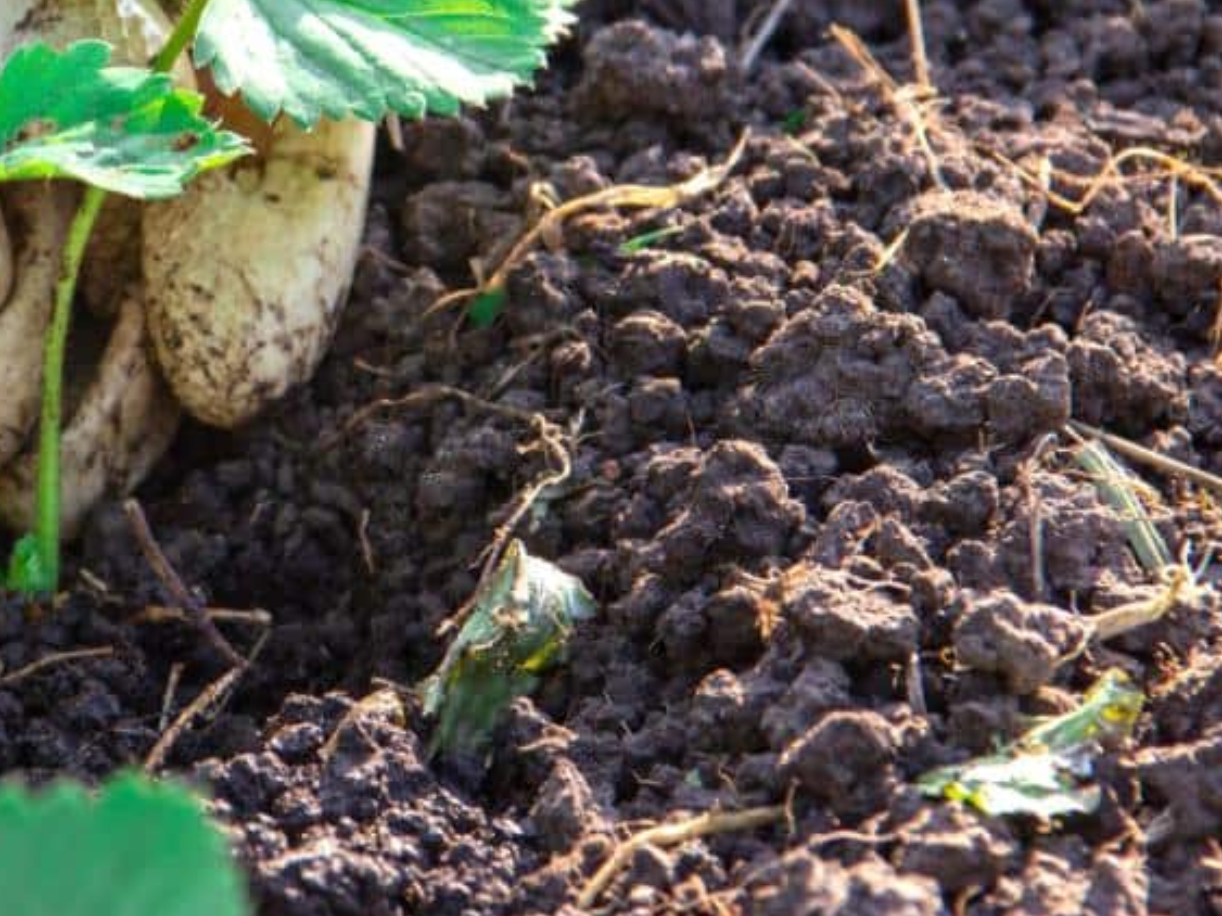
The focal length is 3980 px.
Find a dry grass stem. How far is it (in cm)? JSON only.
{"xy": [602, 209], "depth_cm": 50.3}
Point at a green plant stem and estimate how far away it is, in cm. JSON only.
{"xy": [61, 315], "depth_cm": 47.3}
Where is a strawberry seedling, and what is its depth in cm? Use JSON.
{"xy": [259, 7], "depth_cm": 46.8}
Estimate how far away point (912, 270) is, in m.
0.484
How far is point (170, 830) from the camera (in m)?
0.354
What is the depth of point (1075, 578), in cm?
44.7
